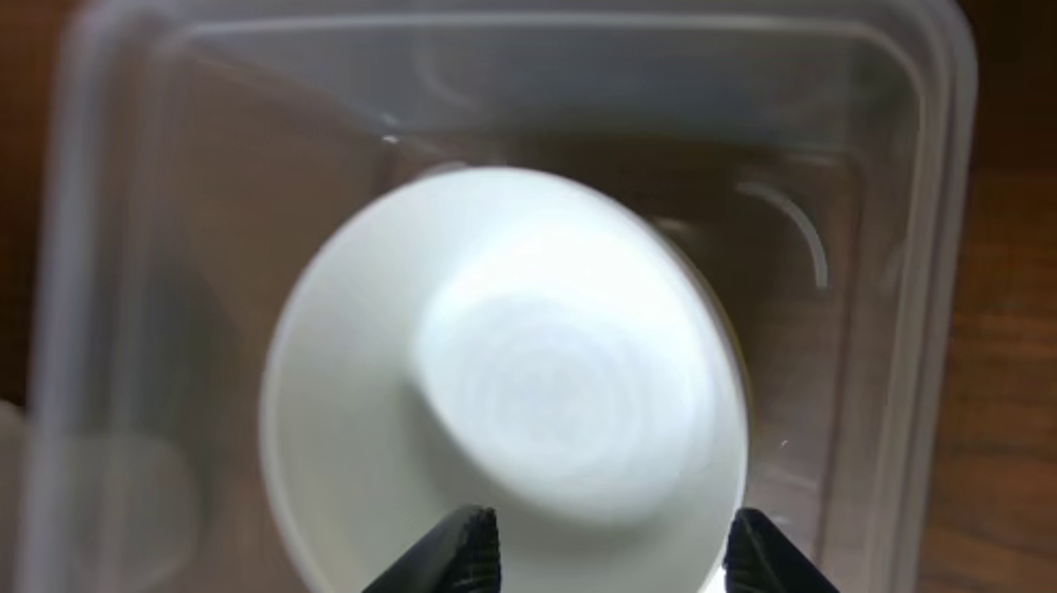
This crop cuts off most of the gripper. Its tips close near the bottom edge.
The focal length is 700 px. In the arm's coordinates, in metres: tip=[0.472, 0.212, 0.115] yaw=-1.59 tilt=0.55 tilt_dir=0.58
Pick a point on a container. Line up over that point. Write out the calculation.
Container: pixel (727, 78)
Going straight down, the gripper lands at: (697, 471)
Error right in the picture ≈ 0.004 m
Error up in the picture ≈ 0.091 m
Picture right, in the arm's axes = (cos(yaw), sin(yaw)) = (cos(-1.59), sin(-1.59)) = (-0.019, -1.000)
Picture up, in the arm's axes = (-sin(yaw), cos(yaw)) = (1.000, -0.019)
Move = error right * picture right + error up * picture up = 0.004 * (-0.019, -1.000) + 0.091 * (1.000, -0.019) = (0.091, -0.006) m
Target = tip + move = (0.472, 0.212) + (0.091, -0.006) = (0.563, 0.206) m
Distance to move = sqrt(0.091^2 + (-0.006)^2) = 0.091 m
Lined up before the move (within 0.02 m)? 0.091 >= 0.02, so no
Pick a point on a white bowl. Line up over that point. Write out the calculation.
White bowl: pixel (503, 368)
Going straight down, the gripper lands at: (697, 471)
Error right in the picture ≈ -0.048 m
Error up in the picture ≈ 0.021 m
Picture right, in the arm's axes = (cos(yaw), sin(yaw)) = (cos(-1.59), sin(-1.59)) = (-0.019, -1.000)
Picture up, in the arm's axes = (-sin(yaw), cos(yaw)) = (1.000, -0.019)
Move = error right * picture right + error up * picture up = -0.048 * (-0.019, -1.000) + 0.021 * (1.000, -0.019) = (0.022, 0.048) m
Target = tip + move = (0.472, 0.212) + (0.022, 0.048) = (0.494, 0.260) m
Distance to move = sqrt(0.022^2 + 0.048^2) = 0.053 m
Lined up before the move (within 0.02 m)? 0.053 >= 0.02, so no
